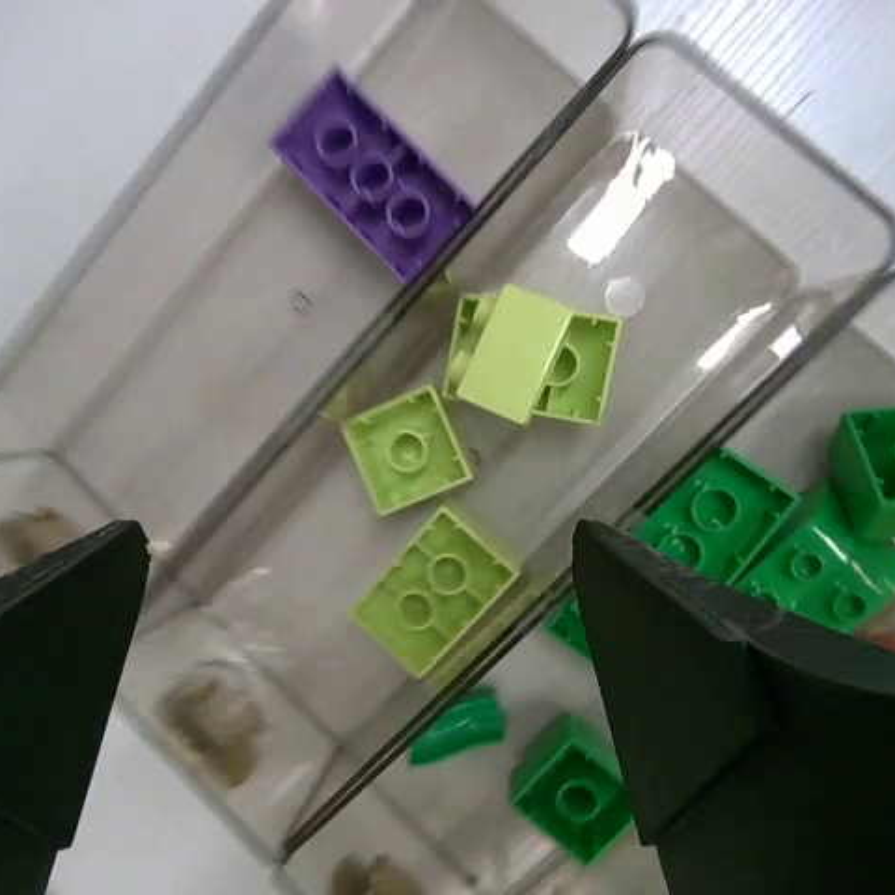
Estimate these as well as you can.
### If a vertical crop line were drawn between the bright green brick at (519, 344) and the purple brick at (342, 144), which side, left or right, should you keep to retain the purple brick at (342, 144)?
left

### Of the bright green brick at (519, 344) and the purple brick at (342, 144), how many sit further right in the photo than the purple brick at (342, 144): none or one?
one

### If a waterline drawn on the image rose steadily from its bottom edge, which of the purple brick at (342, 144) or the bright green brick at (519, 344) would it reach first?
the bright green brick

